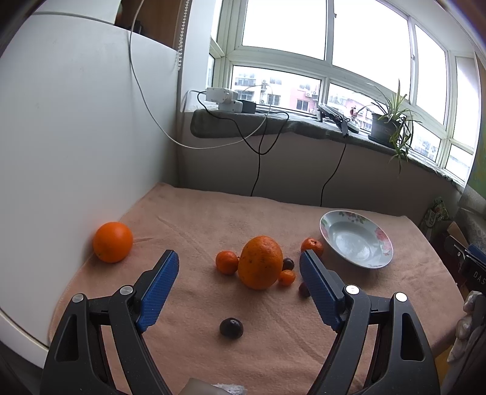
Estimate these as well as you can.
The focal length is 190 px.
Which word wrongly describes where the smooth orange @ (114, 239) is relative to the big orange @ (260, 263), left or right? right
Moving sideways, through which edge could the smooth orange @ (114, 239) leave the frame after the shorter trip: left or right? left
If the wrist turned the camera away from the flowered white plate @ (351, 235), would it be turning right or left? left
